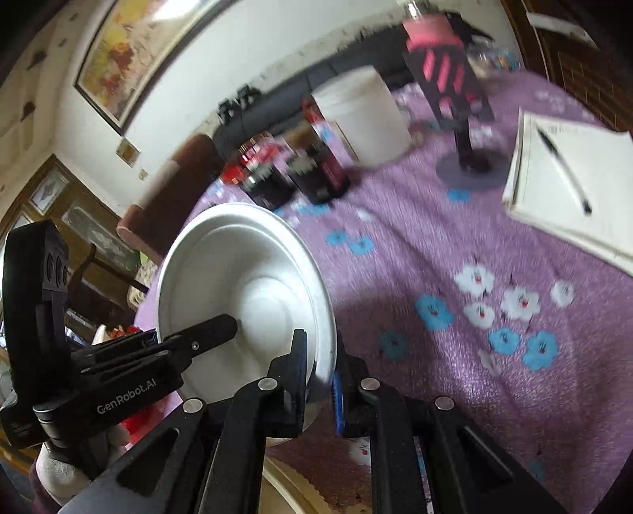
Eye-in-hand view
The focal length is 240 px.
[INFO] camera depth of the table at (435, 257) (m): 0.164
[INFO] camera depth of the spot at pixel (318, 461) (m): 0.128
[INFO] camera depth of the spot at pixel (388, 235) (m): 0.199
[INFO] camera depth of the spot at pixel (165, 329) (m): 0.144
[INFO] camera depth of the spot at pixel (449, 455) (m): 0.043
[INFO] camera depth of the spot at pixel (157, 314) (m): 0.141
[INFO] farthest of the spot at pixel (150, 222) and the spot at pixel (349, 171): spot at pixel (150, 222)
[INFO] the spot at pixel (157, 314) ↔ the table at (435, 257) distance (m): 0.202
